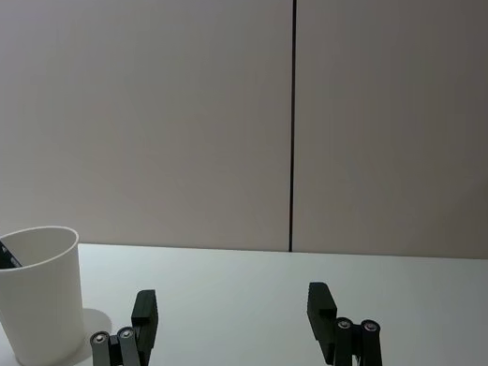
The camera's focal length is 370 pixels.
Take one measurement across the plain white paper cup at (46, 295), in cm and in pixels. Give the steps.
True span ≈ 12.9 cm
Opposite edges: (16, 232), (73, 352)
Apparent span = sqrt((73 - 16)^2 + (352 - 232)^2) = 133 px
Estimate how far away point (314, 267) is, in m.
0.506
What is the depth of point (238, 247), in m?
0.558
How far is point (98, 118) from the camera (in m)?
0.514
